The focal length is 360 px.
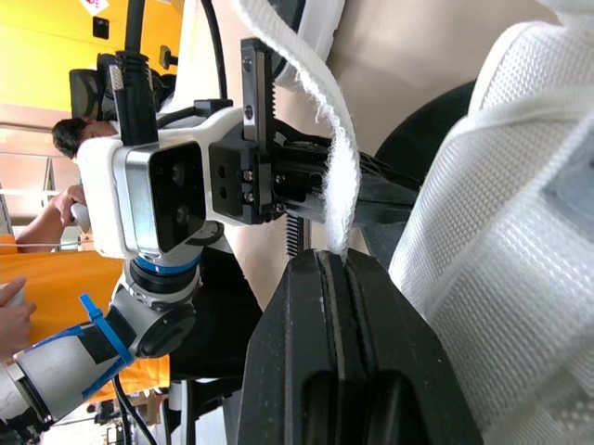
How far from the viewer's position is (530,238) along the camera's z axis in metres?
0.07

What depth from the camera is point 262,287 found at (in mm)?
350

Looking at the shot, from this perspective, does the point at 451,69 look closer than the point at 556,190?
No

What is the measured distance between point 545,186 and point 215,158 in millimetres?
131

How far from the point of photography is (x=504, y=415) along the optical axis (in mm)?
66

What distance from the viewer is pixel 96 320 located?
0.985 ft

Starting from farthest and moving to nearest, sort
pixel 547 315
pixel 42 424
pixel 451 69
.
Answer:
pixel 42 424 > pixel 451 69 > pixel 547 315

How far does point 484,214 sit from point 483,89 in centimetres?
4.3

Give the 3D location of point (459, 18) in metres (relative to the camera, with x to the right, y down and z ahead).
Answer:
(0.075, -0.094, 0.161)

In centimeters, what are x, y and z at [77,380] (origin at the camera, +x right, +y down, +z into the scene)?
(-16.5, 11.7, 27.1)

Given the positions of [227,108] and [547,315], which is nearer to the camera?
[547,315]

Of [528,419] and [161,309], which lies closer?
[528,419]

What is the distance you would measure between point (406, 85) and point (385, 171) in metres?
0.08

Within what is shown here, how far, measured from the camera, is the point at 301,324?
0.06 metres

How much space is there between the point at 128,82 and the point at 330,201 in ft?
0.31

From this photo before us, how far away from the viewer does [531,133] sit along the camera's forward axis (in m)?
0.08

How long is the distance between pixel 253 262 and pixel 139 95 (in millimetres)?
251

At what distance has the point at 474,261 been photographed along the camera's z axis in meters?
0.08

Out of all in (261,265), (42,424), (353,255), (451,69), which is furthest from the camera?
(261,265)

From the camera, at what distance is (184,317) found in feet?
1.08

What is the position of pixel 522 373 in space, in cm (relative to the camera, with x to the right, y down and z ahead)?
(4.1, 2.6, 6.4)

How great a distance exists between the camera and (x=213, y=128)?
0.17m
